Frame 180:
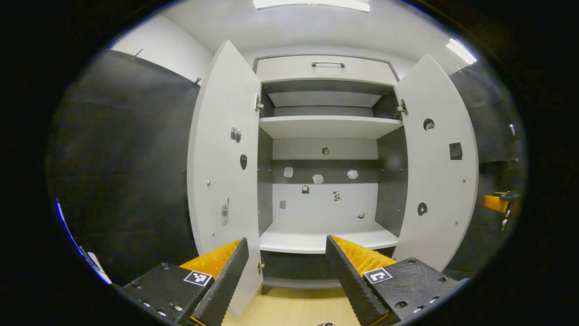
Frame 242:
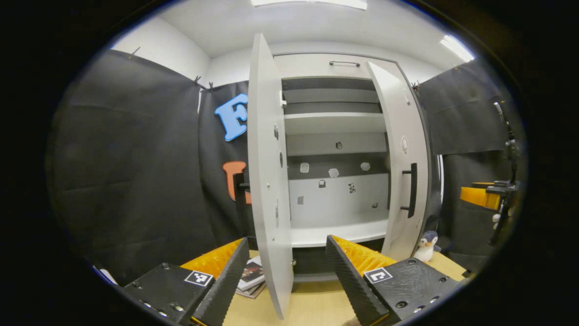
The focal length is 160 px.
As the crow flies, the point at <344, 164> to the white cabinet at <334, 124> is 23.3 cm.
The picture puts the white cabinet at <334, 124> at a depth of 53.6 cm.
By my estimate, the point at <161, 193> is 57.4 cm from the camera.
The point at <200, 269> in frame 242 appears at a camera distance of 6.8 cm.
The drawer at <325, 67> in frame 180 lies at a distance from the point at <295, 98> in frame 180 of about 20.7 cm.
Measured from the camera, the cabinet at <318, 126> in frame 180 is 51.3 cm away.
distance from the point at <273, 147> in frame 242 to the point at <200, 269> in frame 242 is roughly 23.6 cm
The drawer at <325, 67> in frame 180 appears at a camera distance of 41.0 cm.
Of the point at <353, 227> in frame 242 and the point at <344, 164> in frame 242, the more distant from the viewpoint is the point at <344, 164> in frame 242.
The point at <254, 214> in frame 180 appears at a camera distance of 38.8 cm.
